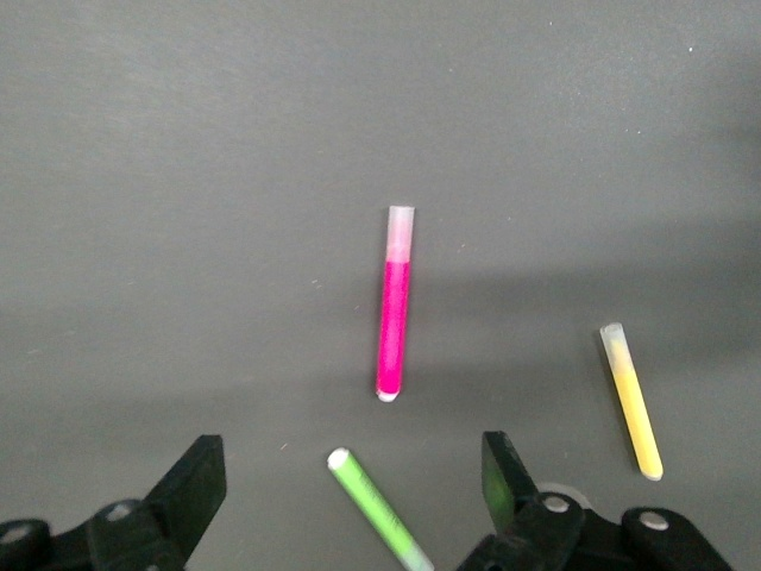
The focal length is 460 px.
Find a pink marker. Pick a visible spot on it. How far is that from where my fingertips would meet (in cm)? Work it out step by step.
Where the fingertips would meet: at (355, 464), depth ≈ 16.4 cm
Pink marker: at (400, 214), depth ≈ 29.7 cm
Forward = object depth - fingertip depth = 29.7 - 16.4 = 13.3 cm
Right of the fingertips ≈ 2.1 cm
Down from the fingertips ≈ -11.1 cm
Distance = √(forward² + right² + down²) = √(13.3² + 2.1² + (-11.1)²) = 17.5 cm
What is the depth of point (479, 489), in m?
0.354
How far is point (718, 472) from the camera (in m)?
0.369
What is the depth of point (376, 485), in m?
0.346
